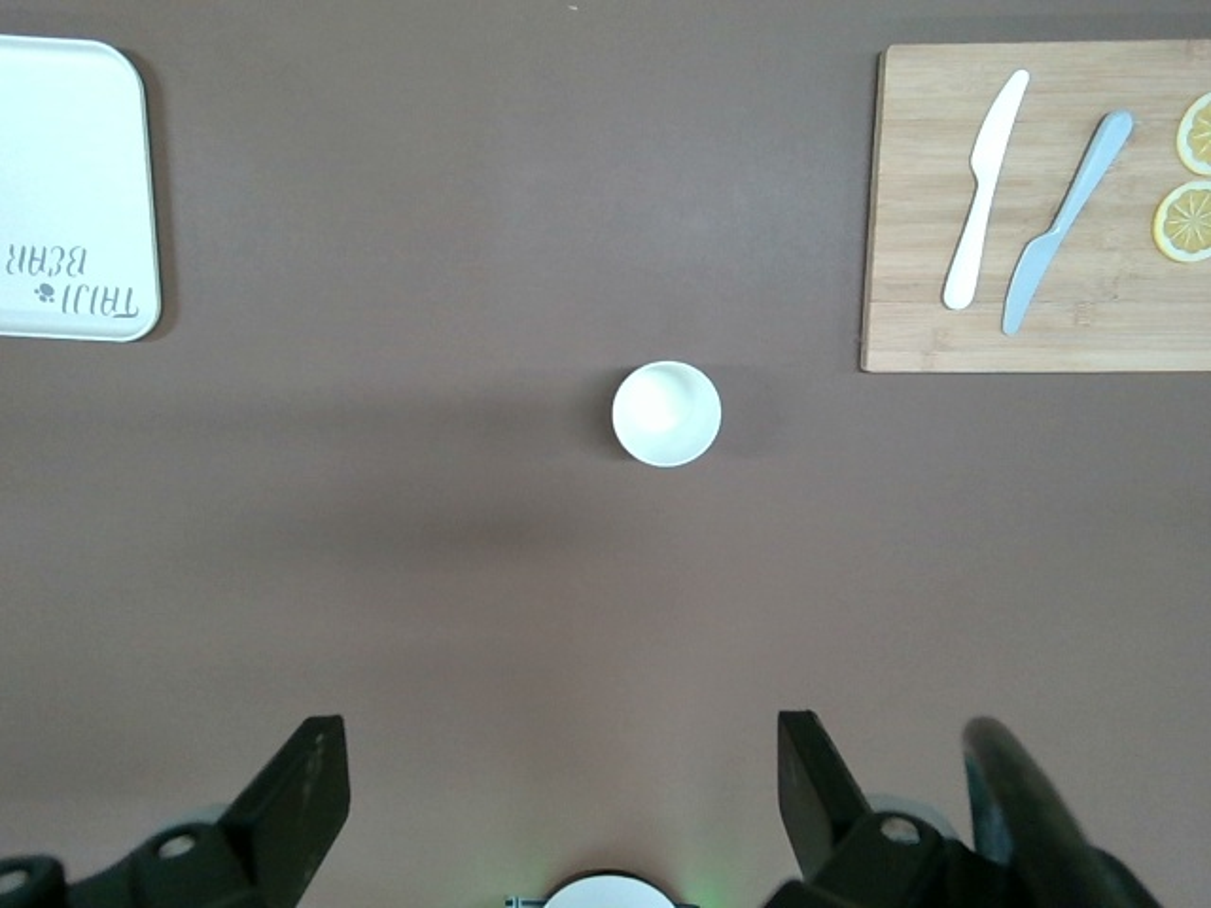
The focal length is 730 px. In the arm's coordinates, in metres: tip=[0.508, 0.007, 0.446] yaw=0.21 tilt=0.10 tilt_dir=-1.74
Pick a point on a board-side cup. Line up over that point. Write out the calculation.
Board-side cup: at (666, 415)
Going straight down, the gripper lands at: (610, 417)
Error right in the image ≈ 0.045 m
Error up in the image ≈ 0.005 m
Image right, in the arm's axes = (cos(yaw), sin(yaw)) = (cos(0.21), sin(0.21)) = (0.978, 0.208)
Image up, in the arm's axes = (-sin(yaw), cos(yaw)) = (-0.208, 0.978)
Move = error right · image right + error up · image up = 0.045 · (0.978, 0.208) + 0.005 · (-0.208, 0.978) = (0.043, 0.014) m
New position = tip + move = (0.508, 0.007) + (0.043, 0.014) = (0.551, 0.021) m
Length of the move = √(0.043² + 0.014²) = 0.045 m
Lined up already (within 0.02 m)? 0.045 ≥ 0.02, so no
